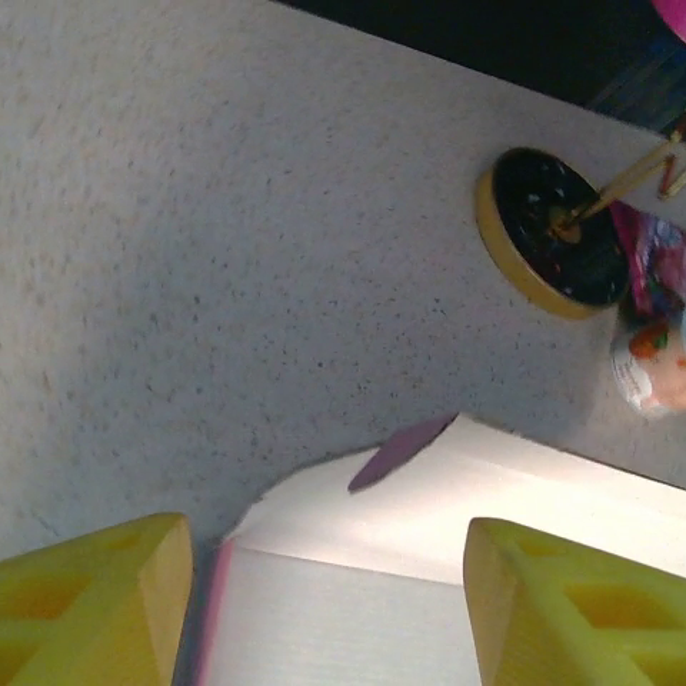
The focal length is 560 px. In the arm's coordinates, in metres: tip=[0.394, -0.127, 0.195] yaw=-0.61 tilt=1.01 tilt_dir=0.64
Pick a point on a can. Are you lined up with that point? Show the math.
Can: pixel (683, 363)
Going straight down, the gripper lands at: (137, 588)
Error right in the image: about 0.351 m
Error up in the image: about 0.158 m
Image right, in the arm's axes = (cos(yaw), sin(yaw)) = (cos(-0.61), sin(-0.61)) = (0.820, -0.573)
Image up, in the arm's axes = (-sin(yaw), cos(yaw)) = (0.573, 0.820)
Move = error right * image right + error up * image up = 0.351 * (0.820, -0.573) + 0.158 * (0.573, 0.820) = (0.378, -0.072) m
Target = tip + move = (0.394, -0.127) + (0.378, -0.072) = (0.772, -0.199) m
Length of the move = sqrt(0.378^2 + (-0.072)^2) = 0.385 m
Lined up (within 0.02 m)? 0.385 >= 0.02, so no
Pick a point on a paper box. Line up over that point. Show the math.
Paper box: pixel (337, 586)
Going straight down, the gripper lands at: (137, 588)
Error right in the image: about 0.098 m
Error up in the image: about 0.004 m
Image right, in the arm's axes = (cos(yaw), sin(yaw)) = (cos(-0.61), sin(-0.61)) = (0.820, -0.573)
Image up, in the arm's axes = (-sin(yaw), cos(yaw)) = (0.573, 0.820)
Move = error right * image right + error up * image up = 0.098 * (0.820, -0.573) + 0.004 * (0.573, 0.820) = (0.083, -0.053) m
Target = tip + move = (0.394, -0.127) + (0.083, -0.053) = (0.477, -0.180) m
Length of the move = sqrt(0.083^2 + (-0.053)^2) = 0.098 m
Lined up before moving (within 0.02 m)? 0.098 >= 0.02, so no
